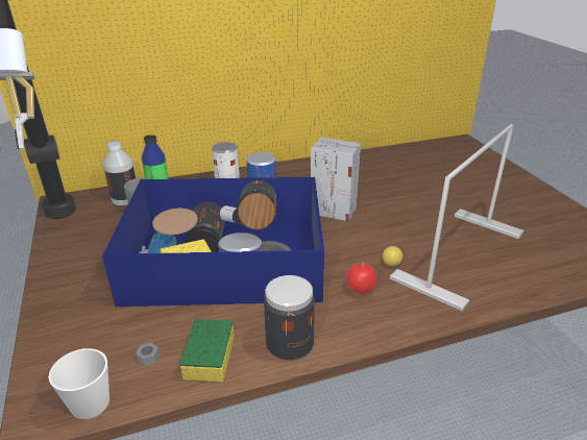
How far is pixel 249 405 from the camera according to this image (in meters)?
1.550

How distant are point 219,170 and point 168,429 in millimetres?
774

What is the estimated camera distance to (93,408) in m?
0.759

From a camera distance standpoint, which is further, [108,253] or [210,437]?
[210,437]

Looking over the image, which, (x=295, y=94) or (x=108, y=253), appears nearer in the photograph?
(x=108, y=253)

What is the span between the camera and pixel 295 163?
1522mm

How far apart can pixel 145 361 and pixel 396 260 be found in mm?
531

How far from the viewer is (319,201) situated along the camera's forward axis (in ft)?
4.079

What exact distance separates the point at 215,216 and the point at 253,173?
0.662ft

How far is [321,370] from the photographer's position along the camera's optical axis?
2.780ft

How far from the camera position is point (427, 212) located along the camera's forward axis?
4.188 ft

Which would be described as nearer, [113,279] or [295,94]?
[113,279]

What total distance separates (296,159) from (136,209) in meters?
0.581

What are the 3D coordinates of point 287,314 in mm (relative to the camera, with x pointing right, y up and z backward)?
(-10, -150, -805)

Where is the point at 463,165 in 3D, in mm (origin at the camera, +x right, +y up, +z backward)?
(308, 99, -916)

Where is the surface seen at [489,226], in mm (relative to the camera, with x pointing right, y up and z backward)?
(468, -16, -1203)

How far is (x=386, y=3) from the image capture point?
139.3cm

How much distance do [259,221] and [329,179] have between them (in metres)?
0.280

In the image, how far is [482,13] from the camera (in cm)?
149.9

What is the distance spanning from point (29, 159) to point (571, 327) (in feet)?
5.948

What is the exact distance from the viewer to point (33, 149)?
1.168m
